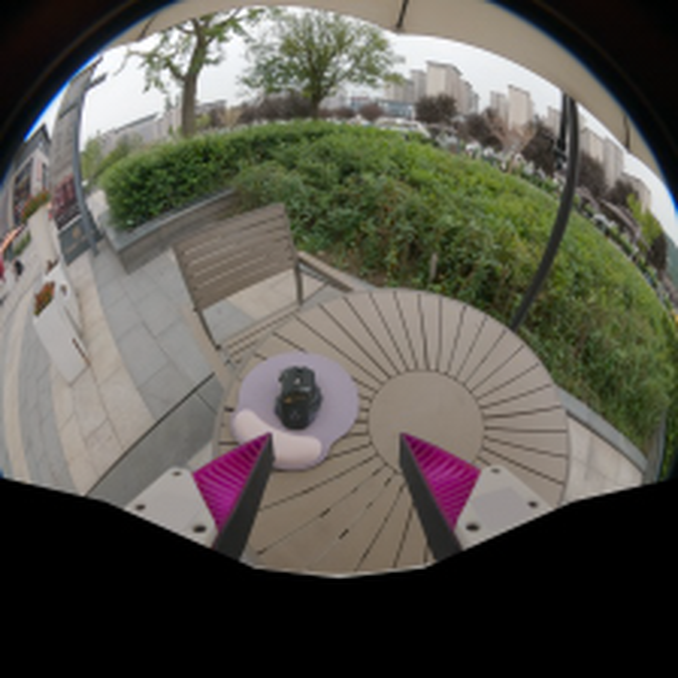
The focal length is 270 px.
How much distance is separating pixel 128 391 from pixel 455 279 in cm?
231.2

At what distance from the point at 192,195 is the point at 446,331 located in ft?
10.723

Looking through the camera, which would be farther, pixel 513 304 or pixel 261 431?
pixel 513 304

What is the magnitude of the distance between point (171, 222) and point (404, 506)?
307.3cm

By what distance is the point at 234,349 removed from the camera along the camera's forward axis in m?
1.034

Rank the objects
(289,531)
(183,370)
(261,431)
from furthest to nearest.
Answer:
(183,370) → (261,431) → (289,531)

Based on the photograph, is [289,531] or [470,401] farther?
[470,401]

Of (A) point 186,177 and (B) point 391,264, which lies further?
(A) point 186,177

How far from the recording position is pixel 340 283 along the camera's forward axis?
3.262ft

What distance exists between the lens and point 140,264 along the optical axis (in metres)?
2.182

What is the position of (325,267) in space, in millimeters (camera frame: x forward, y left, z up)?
(1058, 57, 287)

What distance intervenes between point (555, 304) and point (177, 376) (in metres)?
2.474

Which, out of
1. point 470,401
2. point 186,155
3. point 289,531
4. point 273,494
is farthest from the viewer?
point 186,155

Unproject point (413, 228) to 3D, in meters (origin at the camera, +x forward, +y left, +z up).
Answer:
(1.801, -0.548, 0.814)

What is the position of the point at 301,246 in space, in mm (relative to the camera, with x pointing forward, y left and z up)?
(2342, 353, 847)

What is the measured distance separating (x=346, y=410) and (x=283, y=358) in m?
0.179

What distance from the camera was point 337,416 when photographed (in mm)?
476

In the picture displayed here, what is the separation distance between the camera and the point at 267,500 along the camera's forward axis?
0.362 m

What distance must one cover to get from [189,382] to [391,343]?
49.42 inches

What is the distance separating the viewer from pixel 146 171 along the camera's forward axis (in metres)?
1.833

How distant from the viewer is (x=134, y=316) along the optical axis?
1680 mm

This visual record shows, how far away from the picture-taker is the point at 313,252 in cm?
233.2

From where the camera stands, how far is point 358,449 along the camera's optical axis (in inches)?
17.30
